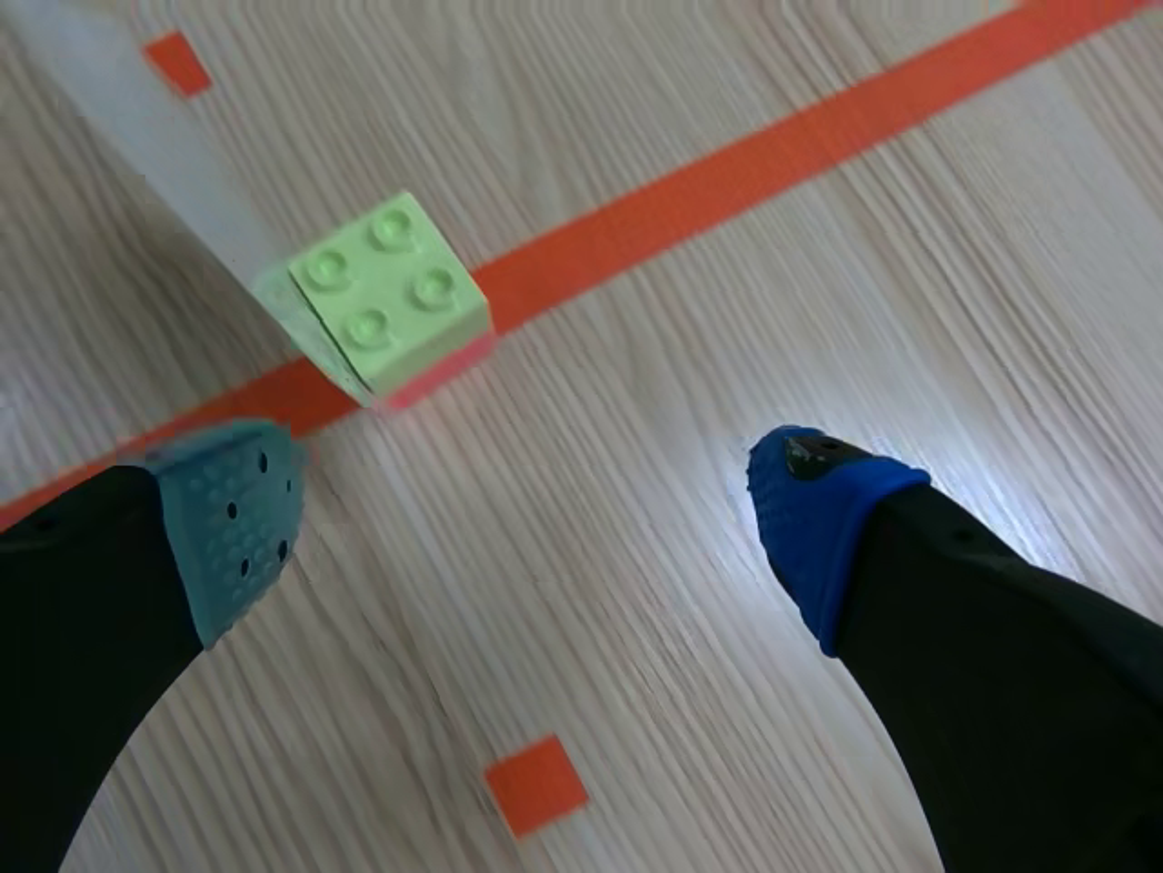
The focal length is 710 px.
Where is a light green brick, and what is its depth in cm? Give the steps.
Location: (386, 291)
Endpoints: (347, 224), (435, 362)
Span in the image = √((435 − 347)² + (362 − 224)²) = 164 px
Actual span ≈ 3.5 cm
Distance from the camera = focal length × actual span ÷ span in the image = 710 × 3.5 ÷ 164 = 15.2 cm
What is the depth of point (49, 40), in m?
0.198
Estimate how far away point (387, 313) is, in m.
0.148
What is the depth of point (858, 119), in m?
0.213
